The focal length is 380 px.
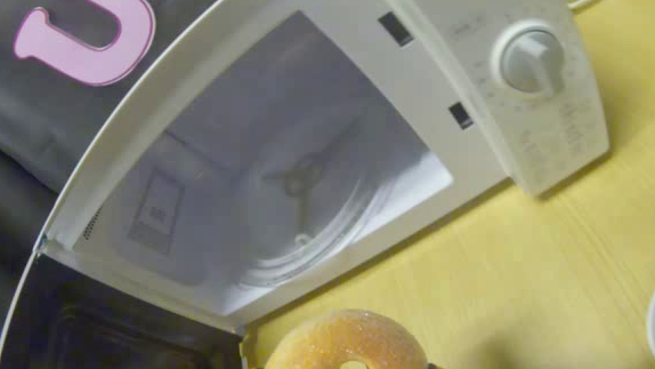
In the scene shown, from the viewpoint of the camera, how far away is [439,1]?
142mm

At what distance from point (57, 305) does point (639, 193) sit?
472mm

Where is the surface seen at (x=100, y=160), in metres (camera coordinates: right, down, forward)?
(-0.152, -0.023, 0.211)

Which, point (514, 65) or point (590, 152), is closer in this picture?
point (514, 65)

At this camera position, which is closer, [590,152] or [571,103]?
[571,103]

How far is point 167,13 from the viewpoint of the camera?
508 mm

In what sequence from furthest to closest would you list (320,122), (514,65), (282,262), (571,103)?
(320,122), (282,262), (571,103), (514,65)

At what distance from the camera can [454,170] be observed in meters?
0.26

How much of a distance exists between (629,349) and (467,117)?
0.20m

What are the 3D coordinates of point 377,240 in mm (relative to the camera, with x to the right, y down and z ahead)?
(43, 54, 305)

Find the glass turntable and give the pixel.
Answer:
(296, 198)

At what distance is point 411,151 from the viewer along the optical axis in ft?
1.03

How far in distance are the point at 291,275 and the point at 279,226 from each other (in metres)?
0.06

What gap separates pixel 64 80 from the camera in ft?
1.81

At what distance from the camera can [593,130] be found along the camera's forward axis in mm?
204

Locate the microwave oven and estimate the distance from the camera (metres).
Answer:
(340,101), 0.457 metres

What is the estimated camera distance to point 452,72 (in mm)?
186

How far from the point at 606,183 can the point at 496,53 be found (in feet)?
0.51

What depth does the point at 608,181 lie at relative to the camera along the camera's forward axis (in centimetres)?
21.9
